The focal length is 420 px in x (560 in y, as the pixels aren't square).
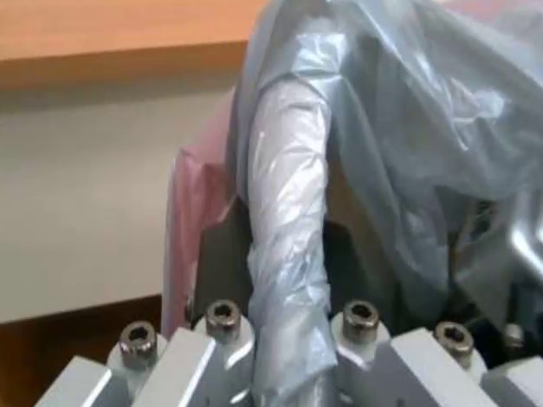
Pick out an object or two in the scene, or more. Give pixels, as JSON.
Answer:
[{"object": "bag", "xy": [285, 243]}]

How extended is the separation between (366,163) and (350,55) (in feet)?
0.08

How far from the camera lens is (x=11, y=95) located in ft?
0.81

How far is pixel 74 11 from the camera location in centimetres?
29.8

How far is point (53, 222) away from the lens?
0.29 meters

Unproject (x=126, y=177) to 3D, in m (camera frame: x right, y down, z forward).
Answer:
(-0.103, -0.014, 0.294)

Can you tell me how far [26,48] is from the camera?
243mm

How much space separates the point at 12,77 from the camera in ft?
0.76

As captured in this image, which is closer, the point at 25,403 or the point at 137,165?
the point at 137,165

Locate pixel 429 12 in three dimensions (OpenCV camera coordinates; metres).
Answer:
(0.040, -0.037, 0.113)

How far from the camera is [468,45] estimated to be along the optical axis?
0.11 metres

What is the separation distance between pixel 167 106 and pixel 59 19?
93 mm

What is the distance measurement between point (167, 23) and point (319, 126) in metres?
0.21

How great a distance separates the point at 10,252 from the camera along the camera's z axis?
29.2 cm

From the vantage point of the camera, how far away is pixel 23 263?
298 millimetres

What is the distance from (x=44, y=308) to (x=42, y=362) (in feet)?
0.90

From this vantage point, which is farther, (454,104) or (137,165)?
(137,165)
